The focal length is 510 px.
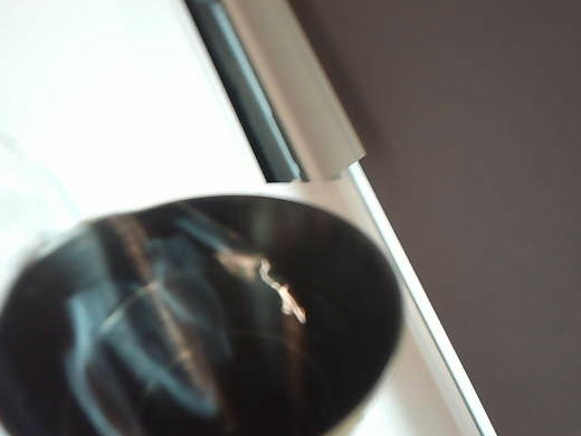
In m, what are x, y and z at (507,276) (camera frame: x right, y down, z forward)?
(0.192, 0.052, 0.445)

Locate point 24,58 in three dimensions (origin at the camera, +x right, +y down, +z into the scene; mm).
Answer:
(-190, -114, 371)

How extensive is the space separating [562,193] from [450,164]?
9.9 centimetres

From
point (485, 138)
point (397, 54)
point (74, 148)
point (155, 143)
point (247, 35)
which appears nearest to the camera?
point (74, 148)

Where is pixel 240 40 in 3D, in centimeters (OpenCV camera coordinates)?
(-5.5, -19.5, 56.5)

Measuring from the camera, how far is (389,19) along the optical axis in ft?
1.641

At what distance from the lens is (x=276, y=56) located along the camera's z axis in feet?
1.863

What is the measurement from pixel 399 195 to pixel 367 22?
17.7 centimetres

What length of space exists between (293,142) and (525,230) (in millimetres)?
240

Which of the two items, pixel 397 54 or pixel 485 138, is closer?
pixel 485 138

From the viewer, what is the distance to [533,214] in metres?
0.424

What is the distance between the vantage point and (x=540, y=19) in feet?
1.343

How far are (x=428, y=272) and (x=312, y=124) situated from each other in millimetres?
195

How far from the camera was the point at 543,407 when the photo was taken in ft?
1.429

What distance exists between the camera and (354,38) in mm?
529

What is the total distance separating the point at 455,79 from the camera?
1.511 feet

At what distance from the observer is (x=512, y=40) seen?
42.4cm

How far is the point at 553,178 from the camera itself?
411 mm

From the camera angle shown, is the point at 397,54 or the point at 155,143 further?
the point at 397,54

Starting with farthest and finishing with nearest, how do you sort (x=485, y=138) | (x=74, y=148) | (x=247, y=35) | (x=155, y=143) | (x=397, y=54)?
(x=247, y=35), (x=397, y=54), (x=485, y=138), (x=155, y=143), (x=74, y=148)

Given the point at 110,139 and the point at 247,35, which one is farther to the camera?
the point at 247,35

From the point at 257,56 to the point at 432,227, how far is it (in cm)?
27.0

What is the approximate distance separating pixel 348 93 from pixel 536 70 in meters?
0.190
